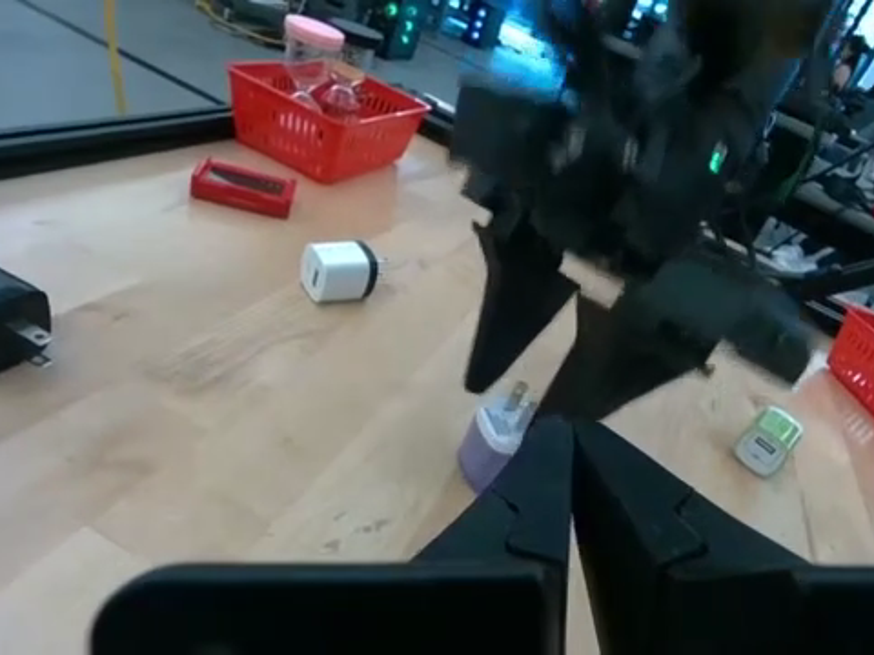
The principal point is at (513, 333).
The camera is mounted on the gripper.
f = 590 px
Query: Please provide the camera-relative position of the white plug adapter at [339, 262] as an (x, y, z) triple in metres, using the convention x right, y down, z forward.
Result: (-0.096, -0.039, 0.328)
